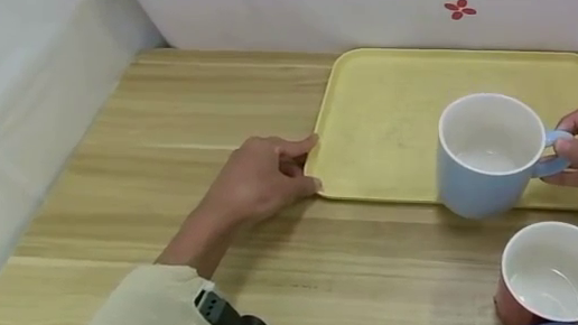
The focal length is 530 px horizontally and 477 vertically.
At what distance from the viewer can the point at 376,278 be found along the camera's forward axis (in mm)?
483

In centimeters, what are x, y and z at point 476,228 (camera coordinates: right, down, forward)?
(17.0, 7.0, 47.4)

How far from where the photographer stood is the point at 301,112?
2.072 ft

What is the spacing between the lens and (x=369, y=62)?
1.987 feet

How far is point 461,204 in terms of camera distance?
1.404ft

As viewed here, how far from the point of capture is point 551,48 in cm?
55.1

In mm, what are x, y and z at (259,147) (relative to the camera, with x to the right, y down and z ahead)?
(-23, -15, 494)

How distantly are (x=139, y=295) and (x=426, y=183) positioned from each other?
0.27 meters

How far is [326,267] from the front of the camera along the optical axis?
500 mm

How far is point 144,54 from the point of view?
0.73m

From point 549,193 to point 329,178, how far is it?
0.709 ft

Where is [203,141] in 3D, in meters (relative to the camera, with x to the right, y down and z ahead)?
(-0.088, -0.027, 0.629)

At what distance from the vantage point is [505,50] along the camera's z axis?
1.866ft

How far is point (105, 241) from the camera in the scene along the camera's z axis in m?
0.59
